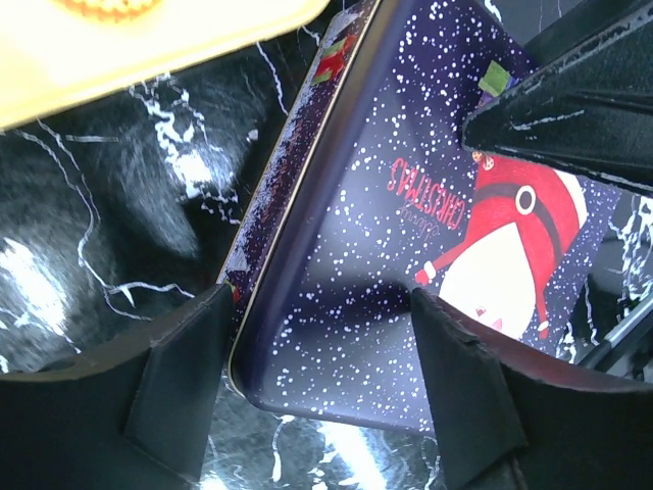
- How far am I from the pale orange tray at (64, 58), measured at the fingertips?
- 0.127 m.
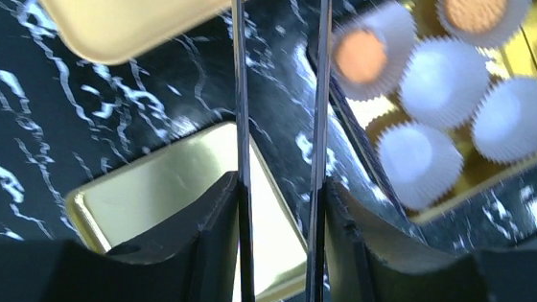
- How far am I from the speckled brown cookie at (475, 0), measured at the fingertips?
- 0.246 m.
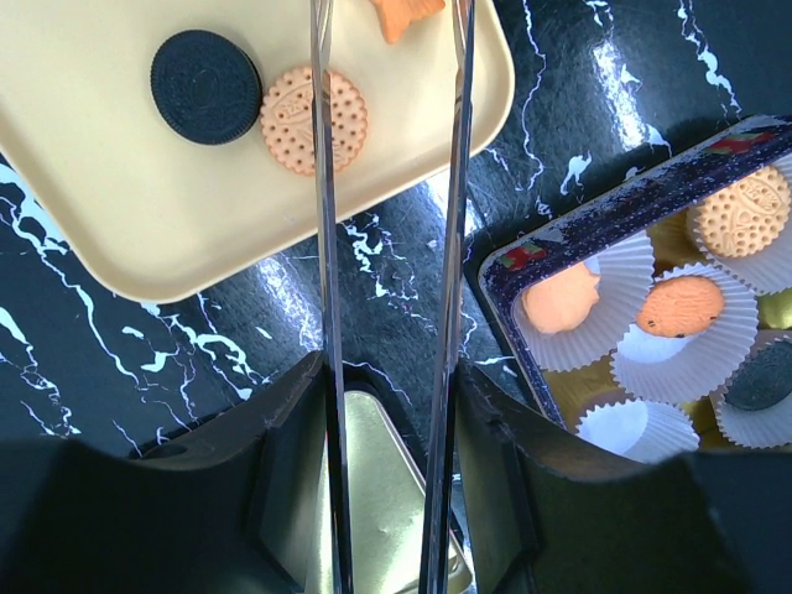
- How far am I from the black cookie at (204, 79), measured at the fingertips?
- 0.151 m.
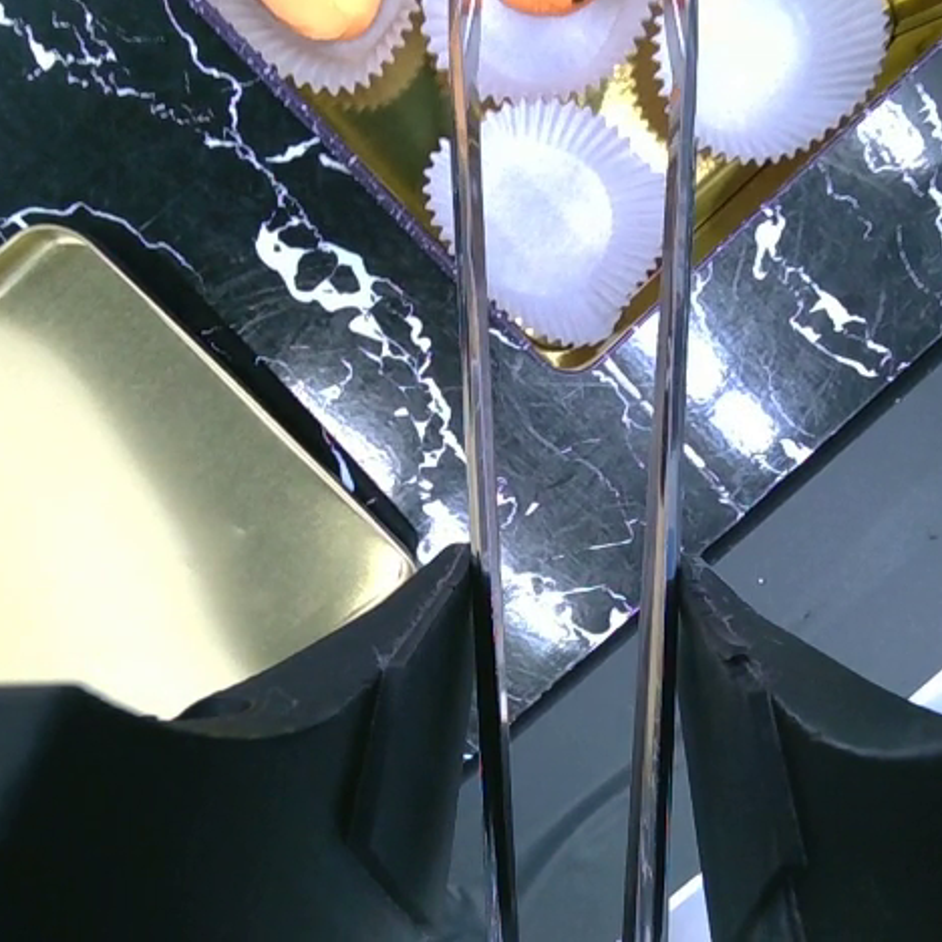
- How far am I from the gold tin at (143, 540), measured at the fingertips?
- 0.214 m.
